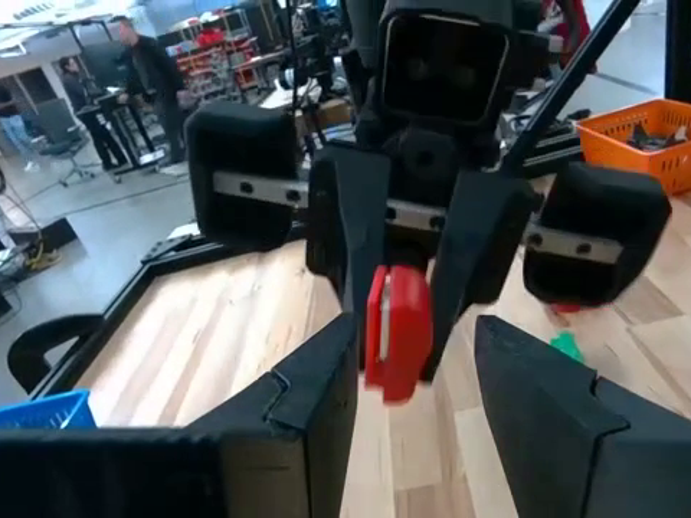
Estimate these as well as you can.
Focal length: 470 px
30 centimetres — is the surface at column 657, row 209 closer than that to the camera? Yes
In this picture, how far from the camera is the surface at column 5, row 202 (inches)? 147.9
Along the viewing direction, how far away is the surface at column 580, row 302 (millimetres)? 200
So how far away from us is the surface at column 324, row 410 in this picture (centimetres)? 6.9
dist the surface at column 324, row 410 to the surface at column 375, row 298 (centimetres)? 5.1
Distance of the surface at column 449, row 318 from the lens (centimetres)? 14.0
